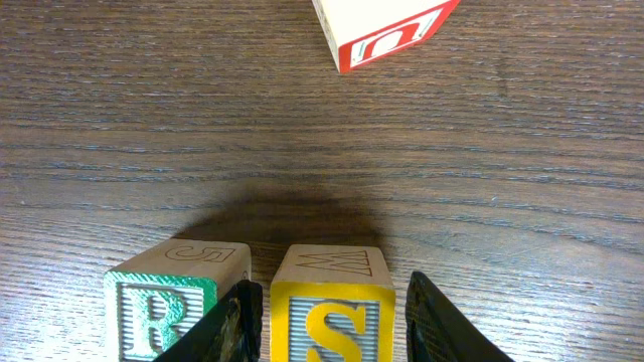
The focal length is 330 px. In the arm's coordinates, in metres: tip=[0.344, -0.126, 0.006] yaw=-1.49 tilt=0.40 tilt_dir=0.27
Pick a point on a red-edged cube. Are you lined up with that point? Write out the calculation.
Red-edged cube: at (387, 29)
Where the gripper would land: (319, 297)
Gap right in the image: about 0.017 m
Gap up in the image: about 0.071 m
Image right, in the arm's axes = (cos(yaw), sin(yaw)) = (cos(-1.49), sin(-1.49)) = (0.081, -0.997)
Image up, in the arm's axes = (-sin(yaw), cos(yaw)) = (0.997, 0.081)
Move = gap right * image right + gap up * image up = 0.017 * (0.081, -0.997) + 0.071 * (0.997, 0.081) = (0.072, -0.011) m
Target = tip + move = (0.344, -0.126) + (0.072, -0.011) = (0.416, -0.137) m
Length of the move = sqrt(0.072^2 + (-0.011)^2) = 0.073 m
Lined up (within 0.02 m)? 0.073 >= 0.02, so no
